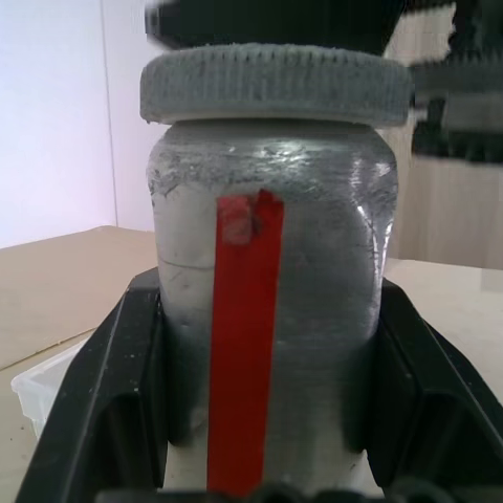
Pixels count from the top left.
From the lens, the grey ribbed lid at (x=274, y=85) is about 6 centimetres away.
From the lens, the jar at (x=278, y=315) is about 6 centimetres away.
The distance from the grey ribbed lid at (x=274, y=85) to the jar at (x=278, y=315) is 3 centimetres.
